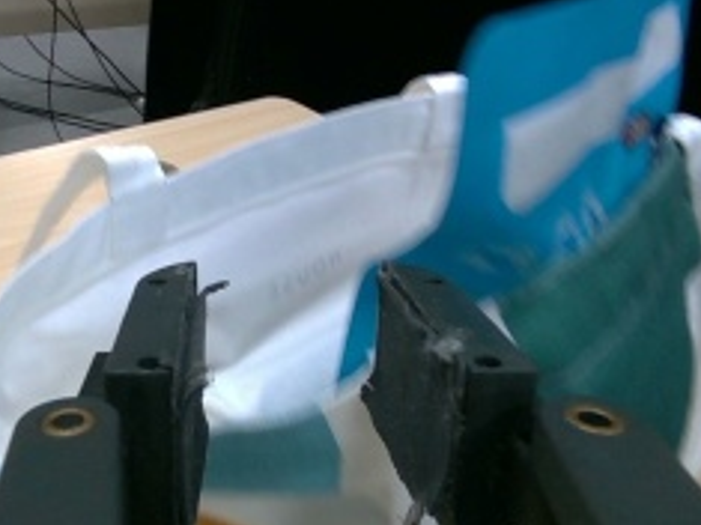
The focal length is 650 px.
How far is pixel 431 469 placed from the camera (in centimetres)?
8.4

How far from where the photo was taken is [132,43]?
2173 millimetres

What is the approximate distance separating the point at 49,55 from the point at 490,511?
2.362 meters

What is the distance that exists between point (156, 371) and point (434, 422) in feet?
0.117

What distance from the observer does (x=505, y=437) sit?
7.9 cm

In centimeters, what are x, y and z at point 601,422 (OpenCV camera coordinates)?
(2.6, 1.7, 7.5)

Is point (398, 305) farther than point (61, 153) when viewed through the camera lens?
No

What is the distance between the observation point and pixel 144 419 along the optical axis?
0.235 ft

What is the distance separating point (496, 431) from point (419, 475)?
0.048 feet

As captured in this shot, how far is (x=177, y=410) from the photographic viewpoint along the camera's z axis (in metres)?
0.073

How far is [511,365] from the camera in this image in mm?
79

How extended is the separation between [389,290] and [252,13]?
1.360m

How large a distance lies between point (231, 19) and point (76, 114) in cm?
93.2

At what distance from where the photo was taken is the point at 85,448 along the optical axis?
0.195 feet

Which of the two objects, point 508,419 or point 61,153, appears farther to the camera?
point 61,153

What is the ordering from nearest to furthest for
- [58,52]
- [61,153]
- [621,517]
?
[621,517] < [61,153] < [58,52]

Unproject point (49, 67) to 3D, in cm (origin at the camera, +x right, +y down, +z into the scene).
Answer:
(-103.5, -67.6, 209.4)

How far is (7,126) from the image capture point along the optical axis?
1.876 metres

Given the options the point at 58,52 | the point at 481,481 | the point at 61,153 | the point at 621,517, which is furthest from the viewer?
the point at 58,52

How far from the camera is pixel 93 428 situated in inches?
2.47

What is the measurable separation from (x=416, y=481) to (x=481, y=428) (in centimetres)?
1.6

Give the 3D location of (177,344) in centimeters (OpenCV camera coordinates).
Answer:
(-2.2, 1.0, 7.8)
